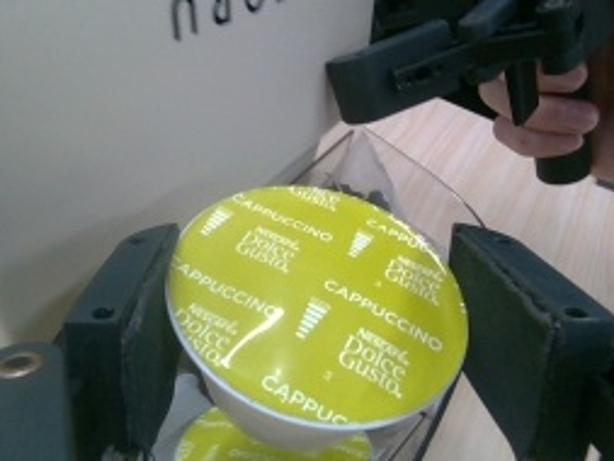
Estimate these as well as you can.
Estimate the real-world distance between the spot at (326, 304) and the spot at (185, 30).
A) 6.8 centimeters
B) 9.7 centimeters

A)

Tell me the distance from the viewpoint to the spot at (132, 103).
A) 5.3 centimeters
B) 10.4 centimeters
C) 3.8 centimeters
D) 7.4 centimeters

B)

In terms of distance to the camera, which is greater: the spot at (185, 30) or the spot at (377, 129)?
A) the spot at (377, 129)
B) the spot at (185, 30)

A)

